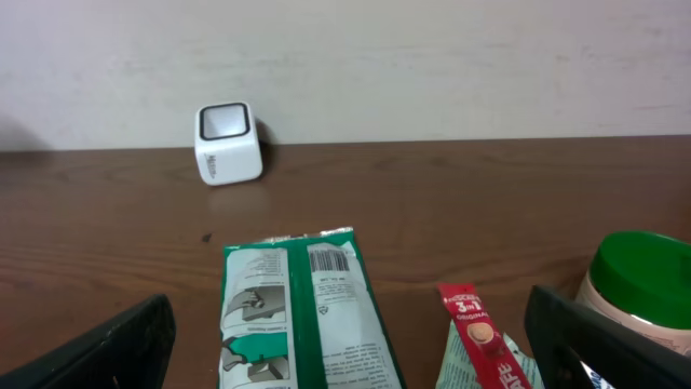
**Question:** Quick one: is the white barcode scanner under 0.2 m wide? Format: JSON
**Answer:** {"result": true}

**Question:** Which is farther from the spot the photo was taken from, the red coffee sachet or the white barcode scanner? Format: JSON
**Answer:** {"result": "white barcode scanner"}

**Question:** I'd like the distance from the camera to the green-lidded jar. Answer in meters. Format: JSON
**Answer:** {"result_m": 0.206}

